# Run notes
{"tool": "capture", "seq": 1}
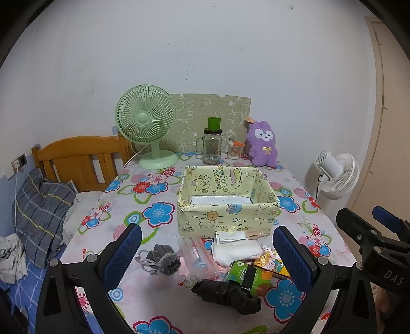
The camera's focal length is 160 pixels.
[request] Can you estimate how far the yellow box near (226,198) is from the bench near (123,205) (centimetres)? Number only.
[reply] 29.6
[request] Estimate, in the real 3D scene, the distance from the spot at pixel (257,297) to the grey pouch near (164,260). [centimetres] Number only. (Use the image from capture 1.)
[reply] 16.8
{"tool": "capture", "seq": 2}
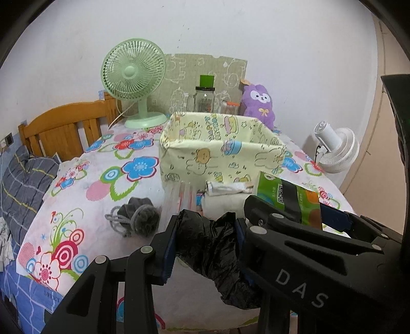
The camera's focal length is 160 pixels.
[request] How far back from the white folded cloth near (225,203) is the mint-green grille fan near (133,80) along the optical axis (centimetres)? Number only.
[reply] 16.6
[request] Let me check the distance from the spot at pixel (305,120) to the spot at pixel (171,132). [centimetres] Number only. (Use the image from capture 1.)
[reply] 71.5
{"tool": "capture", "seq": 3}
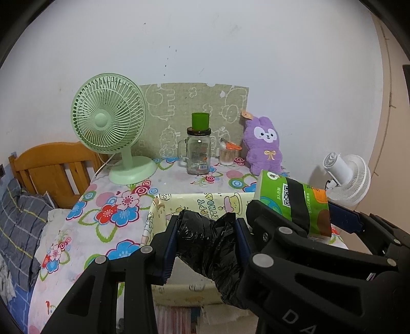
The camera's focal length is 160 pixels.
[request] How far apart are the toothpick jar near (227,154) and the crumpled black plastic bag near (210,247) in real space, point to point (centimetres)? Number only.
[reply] 46.8
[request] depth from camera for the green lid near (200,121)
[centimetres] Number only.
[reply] 42.5
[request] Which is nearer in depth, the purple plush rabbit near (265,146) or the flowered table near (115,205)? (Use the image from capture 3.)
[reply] flowered table
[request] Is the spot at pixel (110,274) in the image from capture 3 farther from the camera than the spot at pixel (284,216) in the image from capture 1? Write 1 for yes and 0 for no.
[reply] 0
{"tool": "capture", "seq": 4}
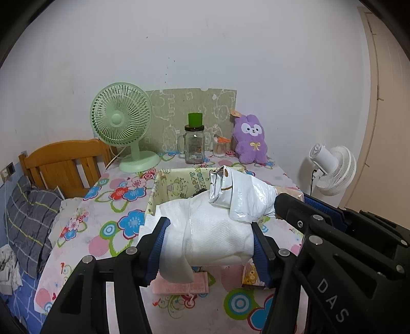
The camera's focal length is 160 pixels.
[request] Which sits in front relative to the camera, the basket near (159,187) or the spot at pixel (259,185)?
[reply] spot at pixel (259,185)
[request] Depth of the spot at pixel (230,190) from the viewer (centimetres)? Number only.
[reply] 10.1
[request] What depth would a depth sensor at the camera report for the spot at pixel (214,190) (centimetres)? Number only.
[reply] 11.2
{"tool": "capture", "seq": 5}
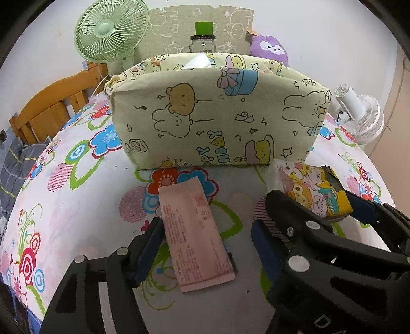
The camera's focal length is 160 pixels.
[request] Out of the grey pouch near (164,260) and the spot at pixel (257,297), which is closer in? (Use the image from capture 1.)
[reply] spot at pixel (257,297)
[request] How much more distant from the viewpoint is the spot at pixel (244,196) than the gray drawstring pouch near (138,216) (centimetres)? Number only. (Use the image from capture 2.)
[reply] 3.7
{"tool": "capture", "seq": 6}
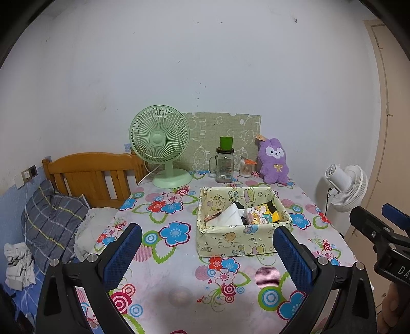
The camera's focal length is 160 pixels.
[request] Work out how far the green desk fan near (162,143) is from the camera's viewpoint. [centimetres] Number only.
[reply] 50.6
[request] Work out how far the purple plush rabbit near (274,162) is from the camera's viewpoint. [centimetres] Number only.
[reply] 64.2
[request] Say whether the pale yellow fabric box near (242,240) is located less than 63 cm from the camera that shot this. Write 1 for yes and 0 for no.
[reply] 1
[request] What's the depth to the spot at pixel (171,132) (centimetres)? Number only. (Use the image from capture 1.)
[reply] 72.0
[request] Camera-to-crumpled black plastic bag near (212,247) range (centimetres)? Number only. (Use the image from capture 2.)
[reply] 9.5
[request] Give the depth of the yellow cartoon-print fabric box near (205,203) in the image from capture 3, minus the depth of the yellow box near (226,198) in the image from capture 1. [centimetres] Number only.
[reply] -17.2
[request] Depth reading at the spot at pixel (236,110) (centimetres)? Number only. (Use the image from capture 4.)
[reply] 64.4
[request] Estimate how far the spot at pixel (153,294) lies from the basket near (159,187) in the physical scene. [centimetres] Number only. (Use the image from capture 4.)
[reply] 20.7
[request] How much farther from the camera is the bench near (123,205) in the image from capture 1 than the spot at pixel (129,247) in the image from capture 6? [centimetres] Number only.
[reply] 31.6
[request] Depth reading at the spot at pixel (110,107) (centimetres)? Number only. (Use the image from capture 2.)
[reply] 56.0
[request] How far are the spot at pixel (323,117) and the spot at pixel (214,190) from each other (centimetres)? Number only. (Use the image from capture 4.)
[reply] 95.0
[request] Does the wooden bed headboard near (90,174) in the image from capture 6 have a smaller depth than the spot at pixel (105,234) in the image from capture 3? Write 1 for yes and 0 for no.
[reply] 0
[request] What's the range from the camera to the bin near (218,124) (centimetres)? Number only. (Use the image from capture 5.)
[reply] 11.7
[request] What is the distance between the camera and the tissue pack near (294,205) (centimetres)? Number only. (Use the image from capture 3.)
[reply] 11.1
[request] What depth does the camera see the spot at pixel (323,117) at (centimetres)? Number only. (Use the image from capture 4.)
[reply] 67.9
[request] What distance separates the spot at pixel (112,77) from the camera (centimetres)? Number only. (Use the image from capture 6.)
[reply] 57.5
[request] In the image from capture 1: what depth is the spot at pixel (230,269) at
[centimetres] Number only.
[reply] 23.6
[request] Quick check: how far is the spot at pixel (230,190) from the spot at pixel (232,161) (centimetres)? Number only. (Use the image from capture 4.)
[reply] 53.3
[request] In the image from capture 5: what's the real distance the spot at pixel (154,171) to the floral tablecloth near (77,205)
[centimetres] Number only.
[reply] 10.2
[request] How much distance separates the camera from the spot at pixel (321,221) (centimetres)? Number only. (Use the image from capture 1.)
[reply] 35.6
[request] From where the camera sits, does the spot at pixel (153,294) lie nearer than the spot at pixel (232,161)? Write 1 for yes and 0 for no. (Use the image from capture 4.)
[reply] 1
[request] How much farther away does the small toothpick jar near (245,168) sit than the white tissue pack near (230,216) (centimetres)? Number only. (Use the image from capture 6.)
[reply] 37.6
